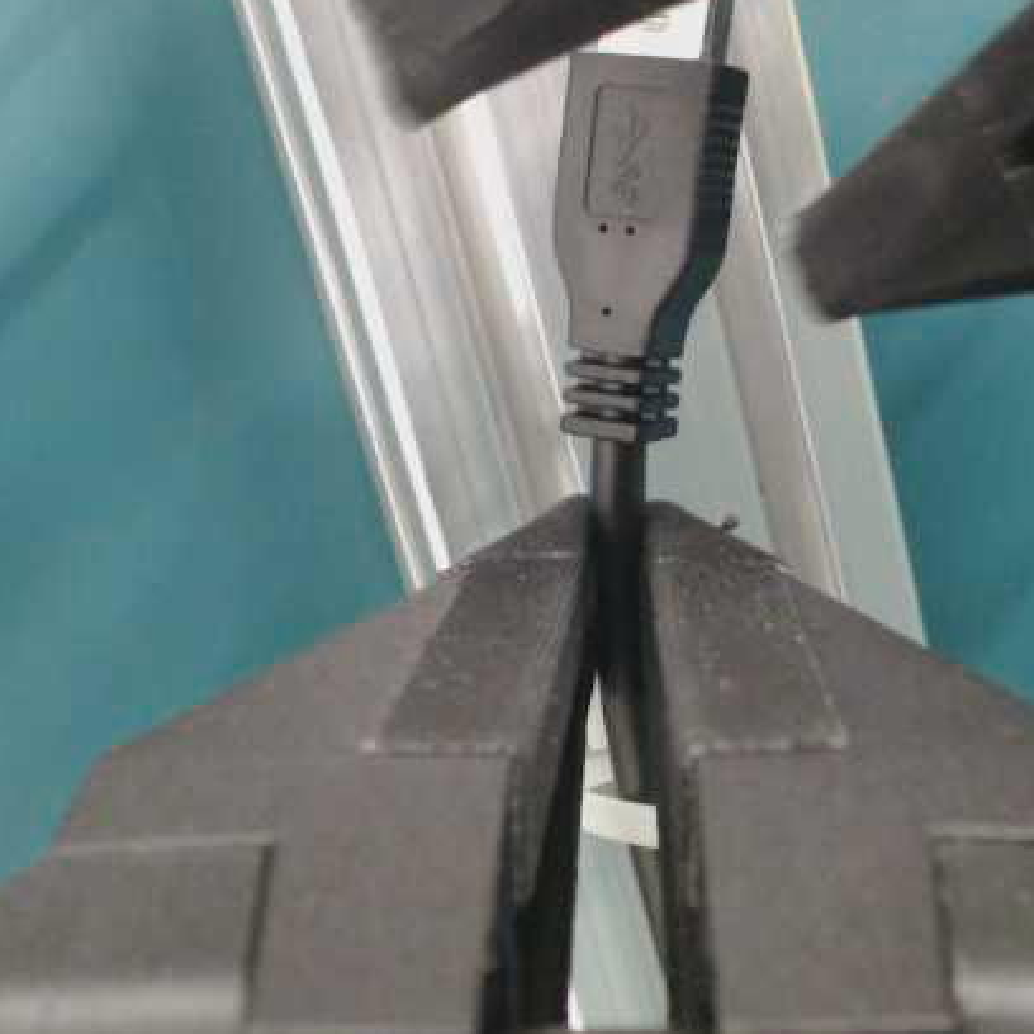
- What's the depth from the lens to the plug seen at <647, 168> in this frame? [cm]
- Close to 14.8 centimetres.
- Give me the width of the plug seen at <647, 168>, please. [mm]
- My estimate is 15 millimetres.
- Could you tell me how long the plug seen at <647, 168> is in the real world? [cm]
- Probably 3.5 centimetres.
